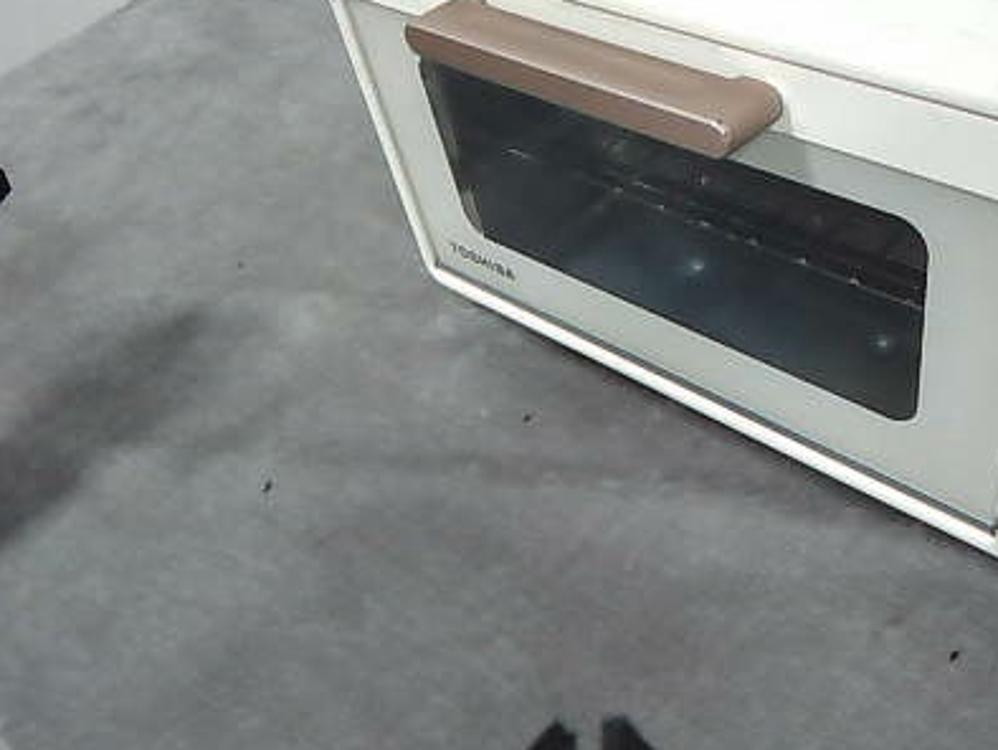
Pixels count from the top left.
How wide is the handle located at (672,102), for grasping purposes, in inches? 0.9 inches
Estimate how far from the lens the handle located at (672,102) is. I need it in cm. 32.0 centimetres
